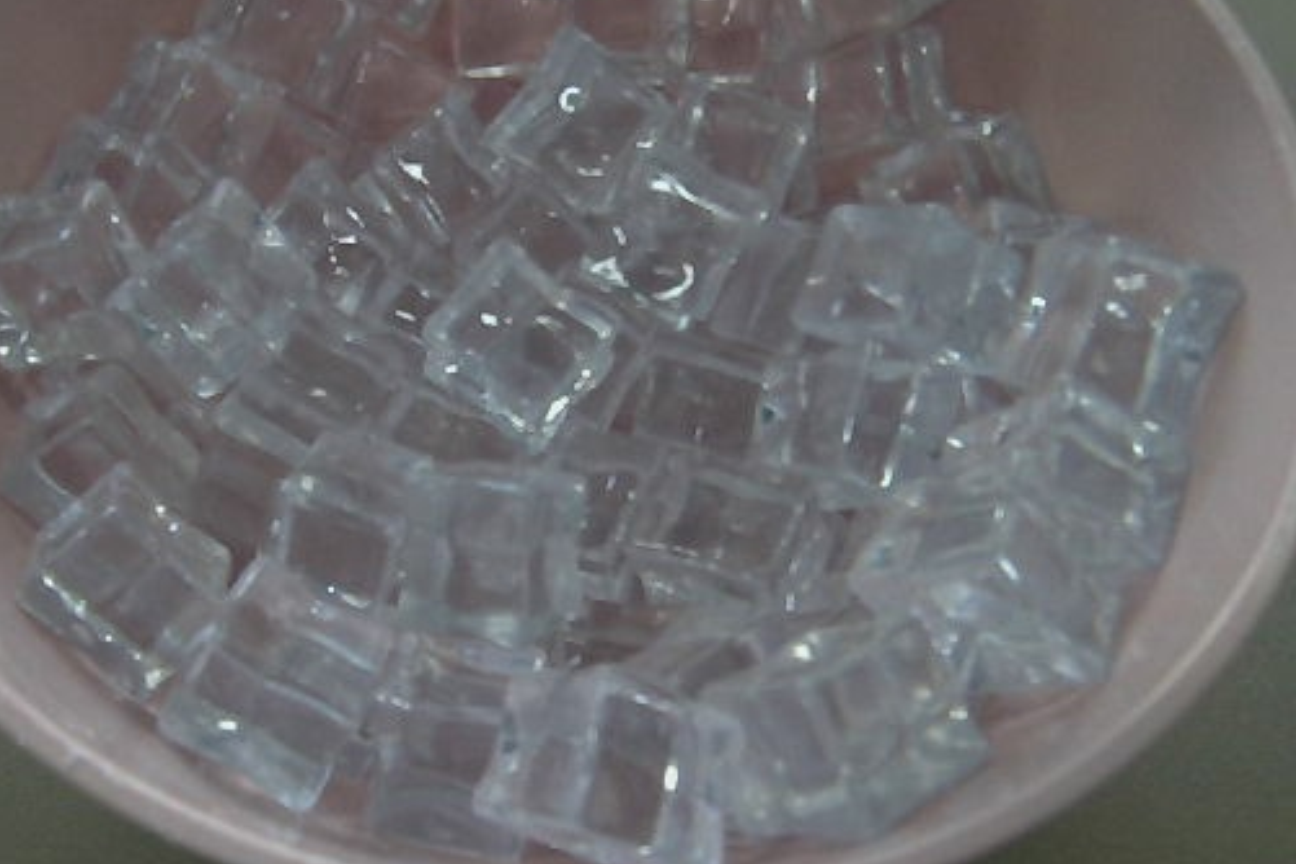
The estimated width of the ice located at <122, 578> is 2.6 centimetres.
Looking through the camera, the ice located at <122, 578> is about 17.2 centimetres away.
